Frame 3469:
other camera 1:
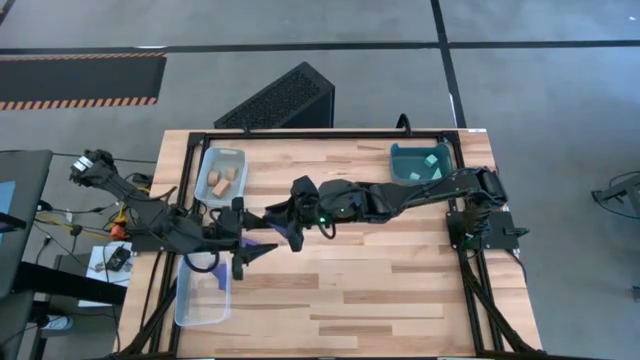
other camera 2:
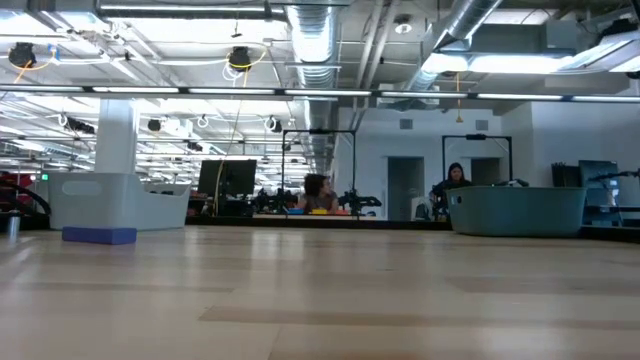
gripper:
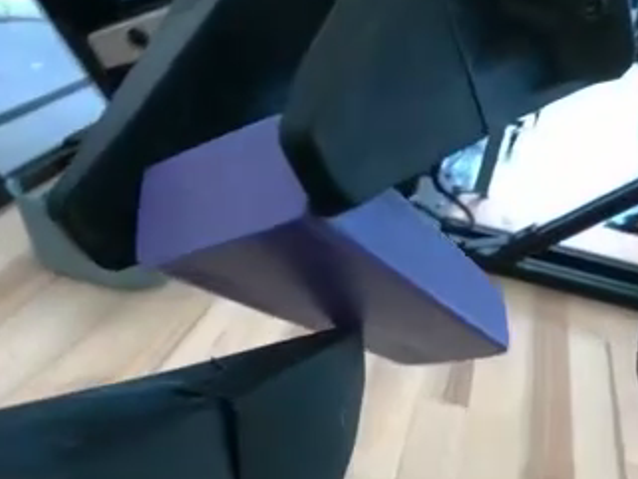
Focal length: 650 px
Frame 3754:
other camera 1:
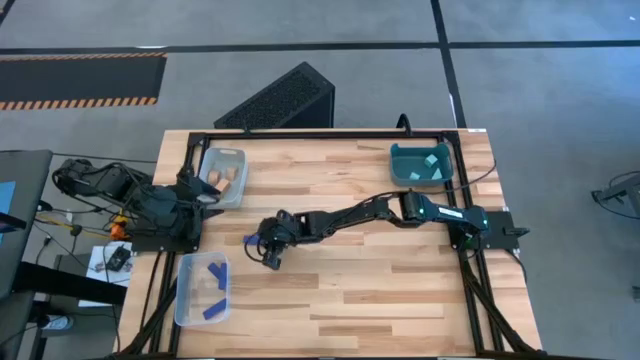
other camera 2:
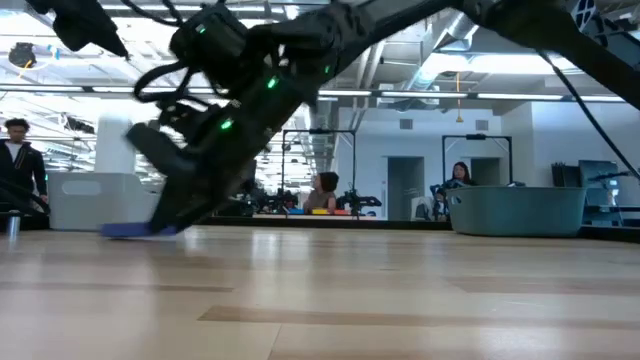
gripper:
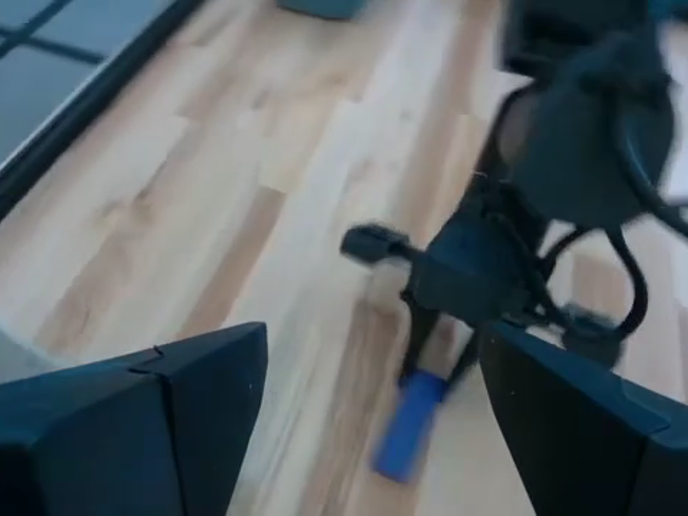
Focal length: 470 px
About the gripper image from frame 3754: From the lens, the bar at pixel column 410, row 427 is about 12.7 inches away.
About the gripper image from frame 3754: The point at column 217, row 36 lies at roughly 22.1 inches from the camera.
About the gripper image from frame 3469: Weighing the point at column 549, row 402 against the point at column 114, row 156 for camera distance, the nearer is the point at column 114, row 156.
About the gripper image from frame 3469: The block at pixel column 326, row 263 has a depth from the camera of 3.6 inches.
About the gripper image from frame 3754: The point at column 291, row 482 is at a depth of 12.0 inches.
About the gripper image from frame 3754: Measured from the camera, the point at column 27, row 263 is 14.9 inches away.
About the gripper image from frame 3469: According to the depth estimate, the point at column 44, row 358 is 21.0 inches from the camera.
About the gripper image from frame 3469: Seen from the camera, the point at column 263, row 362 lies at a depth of 3.4 inches.
